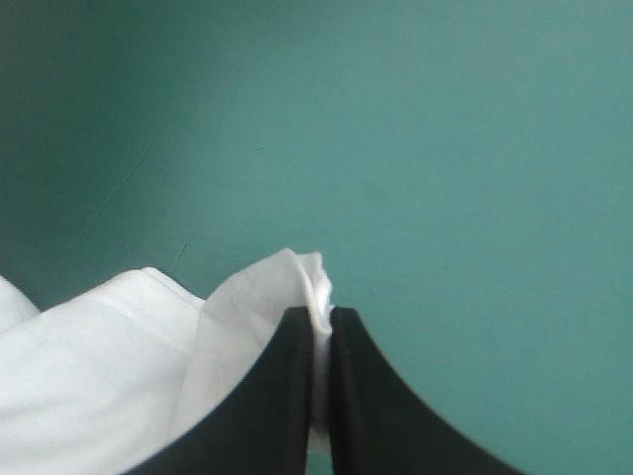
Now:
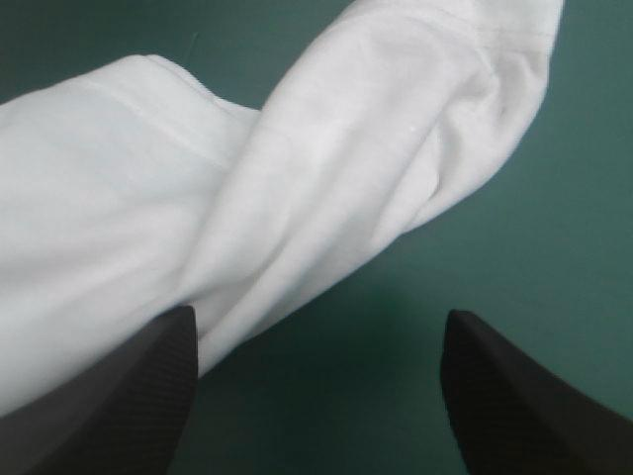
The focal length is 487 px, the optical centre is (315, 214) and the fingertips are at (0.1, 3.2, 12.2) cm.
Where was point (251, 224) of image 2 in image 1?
[204, 400]
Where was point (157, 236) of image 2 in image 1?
[144, 420]
